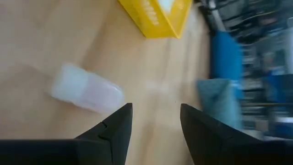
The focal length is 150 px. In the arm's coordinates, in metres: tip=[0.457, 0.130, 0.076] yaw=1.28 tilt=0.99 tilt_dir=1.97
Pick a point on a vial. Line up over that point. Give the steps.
Vial: at (87, 93)
Spot straight below the gripper: (109, 109)
Error right in the picture ≈ -0.027 m
Error up in the picture ≈ 0.013 m
Picture right, in the arm's axes = (cos(yaw), sin(yaw)) = (cos(1.28), sin(1.28)) = (0.287, 0.958)
Picture up, in the arm's axes = (-sin(yaw), cos(yaw)) = (-0.958, 0.287)
Move = error right × picture right + error up × picture up = -0.027 × (0.287, 0.958) + 0.013 × (-0.958, 0.287) = (-0.020, -0.022) m
Target = tip + move = (0.457, 0.130) + (-0.020, -0.022) = (0.437, 0.108) m
Length of the move = √((-0.020)² + (-0.022)²) = 0.030 m
Lined up before the move (within 0.02 m)? 0.030 ≥ 0.02, so no
